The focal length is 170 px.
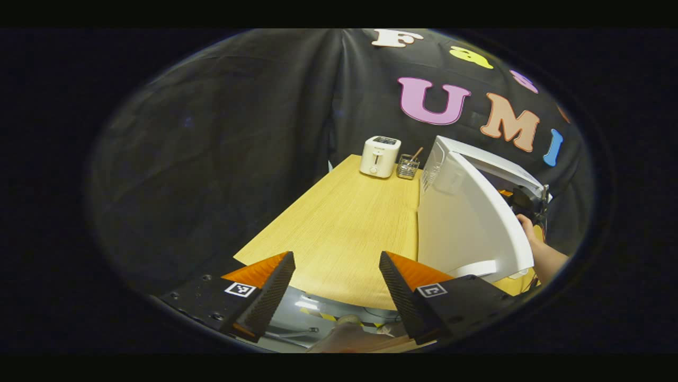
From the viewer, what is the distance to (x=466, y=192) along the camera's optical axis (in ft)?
0.676

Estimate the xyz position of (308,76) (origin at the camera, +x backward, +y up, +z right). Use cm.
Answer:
(-46.9, 48.4, -11.0)

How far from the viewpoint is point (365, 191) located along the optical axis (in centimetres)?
54.8

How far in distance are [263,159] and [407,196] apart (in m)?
0.497

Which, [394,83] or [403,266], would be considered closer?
[403,266]

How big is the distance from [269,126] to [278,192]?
281 mm

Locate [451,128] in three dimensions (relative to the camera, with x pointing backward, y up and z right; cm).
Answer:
(-55.7, 31.7, 48.3)

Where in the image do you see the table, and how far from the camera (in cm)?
[344,233], 38.7 cm

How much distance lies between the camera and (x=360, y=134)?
29.58 inches

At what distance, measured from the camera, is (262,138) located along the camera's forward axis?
450mm

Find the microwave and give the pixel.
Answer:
[492,164]

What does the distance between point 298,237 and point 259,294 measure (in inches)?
11.95

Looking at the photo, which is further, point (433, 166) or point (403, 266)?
point (433, 166)

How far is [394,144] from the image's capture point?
0.590 meters

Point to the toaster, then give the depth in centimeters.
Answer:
(380, 156), 56.2 centimeters

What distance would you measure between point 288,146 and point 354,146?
1.151 feet

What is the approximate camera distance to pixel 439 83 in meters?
0.457

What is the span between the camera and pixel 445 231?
0.246m

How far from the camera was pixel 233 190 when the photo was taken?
0.431 meters

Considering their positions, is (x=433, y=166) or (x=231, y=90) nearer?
(x=231, y=90)
